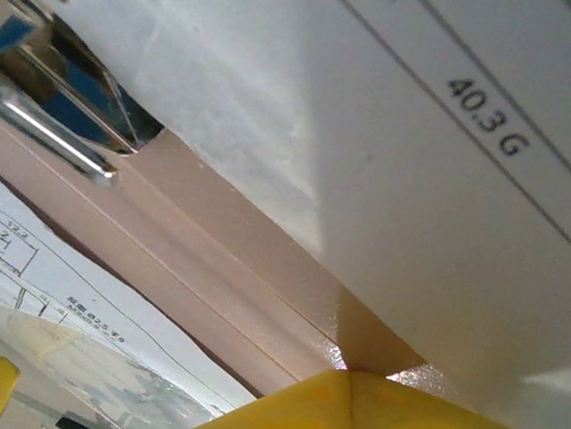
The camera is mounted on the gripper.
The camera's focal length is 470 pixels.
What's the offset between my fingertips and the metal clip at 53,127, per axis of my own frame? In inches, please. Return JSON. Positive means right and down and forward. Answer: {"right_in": -1.7, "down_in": -2.1, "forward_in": -0.1}
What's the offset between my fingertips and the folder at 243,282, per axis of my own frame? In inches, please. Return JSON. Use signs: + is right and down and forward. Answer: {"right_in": -0.8, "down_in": -1.1, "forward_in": -0.1}
